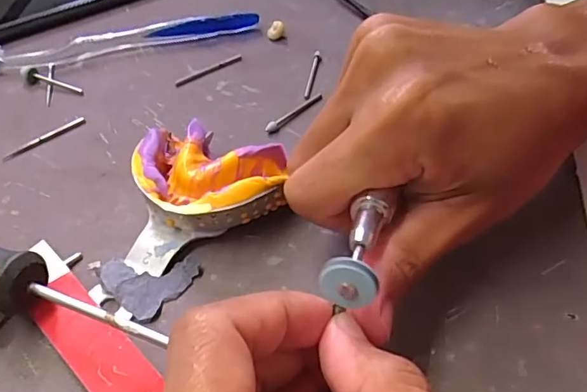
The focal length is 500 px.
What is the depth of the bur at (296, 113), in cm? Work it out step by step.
Opposite edges: (265, 132), (322, 97)
Real span ≈ 3.5 cm
Span in pixels = √((322 - 265)² + (132 - 97)²) = 67 px
Distance = focal length · real span / span in pixels = 500 · 3.5 / 67 = 26.1 cm
